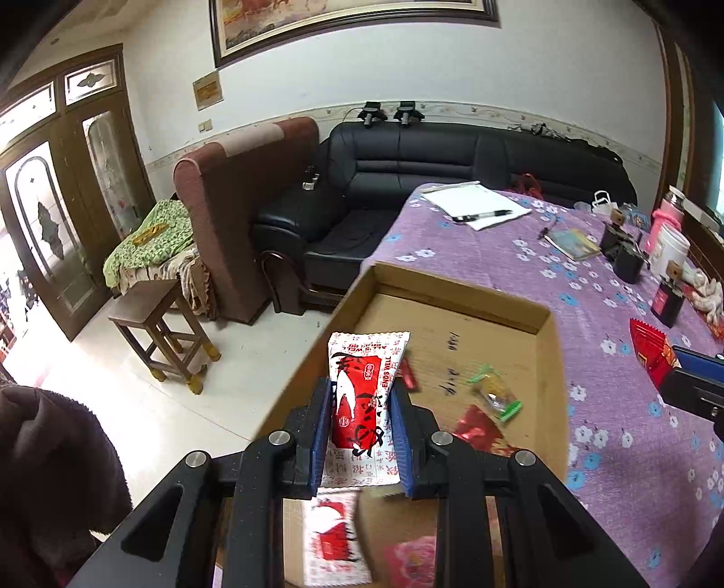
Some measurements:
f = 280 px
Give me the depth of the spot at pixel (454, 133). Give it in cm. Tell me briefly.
From where the picture was taken, the spot at pixel (454, 133) is about 115.0 cm away.

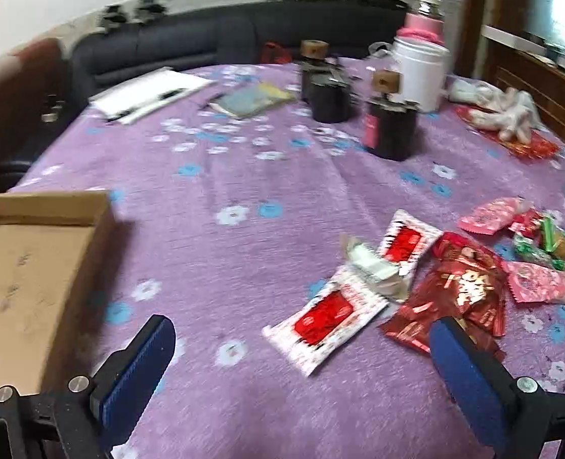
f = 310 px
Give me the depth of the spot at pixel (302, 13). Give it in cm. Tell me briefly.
From where the picture was taken, the spot at pixel (302, 13) is about 117.8 cm away.

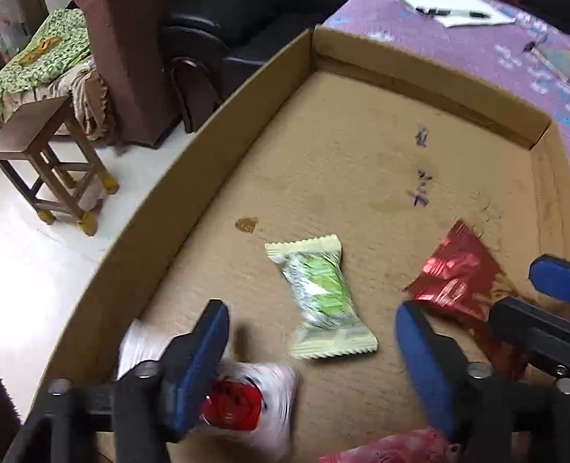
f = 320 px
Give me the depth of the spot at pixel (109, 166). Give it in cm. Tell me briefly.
From where the picture was taken, the spot at pixel (109, 166) is about 129.7 cm away.

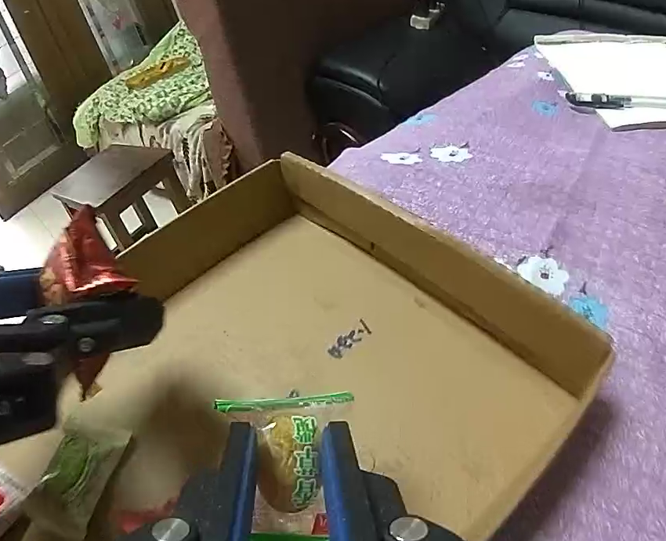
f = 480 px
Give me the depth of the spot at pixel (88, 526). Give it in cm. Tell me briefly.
From where the picture was taken, the spot at pixel (88, 526) is about 16.0 cm away.

